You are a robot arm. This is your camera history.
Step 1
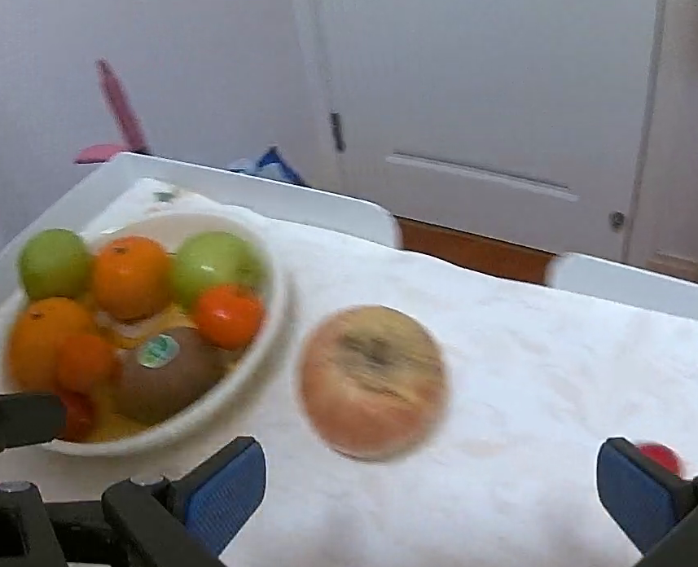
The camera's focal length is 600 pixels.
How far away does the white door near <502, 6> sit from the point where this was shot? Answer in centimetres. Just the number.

109.4

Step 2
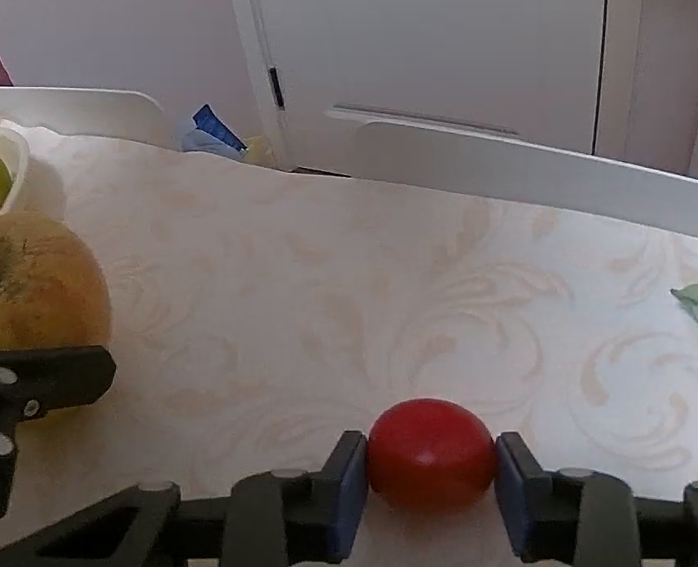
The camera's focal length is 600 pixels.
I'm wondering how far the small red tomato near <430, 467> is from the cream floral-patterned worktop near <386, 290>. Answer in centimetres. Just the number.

9.7

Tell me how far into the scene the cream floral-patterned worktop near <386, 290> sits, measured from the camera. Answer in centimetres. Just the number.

21.6

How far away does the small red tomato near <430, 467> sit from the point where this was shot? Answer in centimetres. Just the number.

12.7

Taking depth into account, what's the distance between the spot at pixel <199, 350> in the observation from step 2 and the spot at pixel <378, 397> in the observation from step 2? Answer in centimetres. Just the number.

6.9

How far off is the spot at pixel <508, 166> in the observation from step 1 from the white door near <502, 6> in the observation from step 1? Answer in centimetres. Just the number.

39.1

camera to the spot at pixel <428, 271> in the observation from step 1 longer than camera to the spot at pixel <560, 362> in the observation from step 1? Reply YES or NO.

YES

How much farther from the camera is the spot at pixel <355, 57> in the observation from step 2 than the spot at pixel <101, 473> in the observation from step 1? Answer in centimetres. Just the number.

95.3

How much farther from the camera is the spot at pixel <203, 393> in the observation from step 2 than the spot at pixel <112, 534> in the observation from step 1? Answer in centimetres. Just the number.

11.6

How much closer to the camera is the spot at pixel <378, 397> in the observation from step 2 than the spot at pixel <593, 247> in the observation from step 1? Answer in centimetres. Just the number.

118.6

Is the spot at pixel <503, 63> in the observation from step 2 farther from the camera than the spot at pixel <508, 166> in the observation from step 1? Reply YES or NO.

NO

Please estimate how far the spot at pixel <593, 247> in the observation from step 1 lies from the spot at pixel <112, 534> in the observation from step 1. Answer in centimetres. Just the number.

143.6

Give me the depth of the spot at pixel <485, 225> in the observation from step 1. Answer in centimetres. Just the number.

150.5

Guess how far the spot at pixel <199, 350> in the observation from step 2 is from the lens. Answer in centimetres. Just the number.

21.2

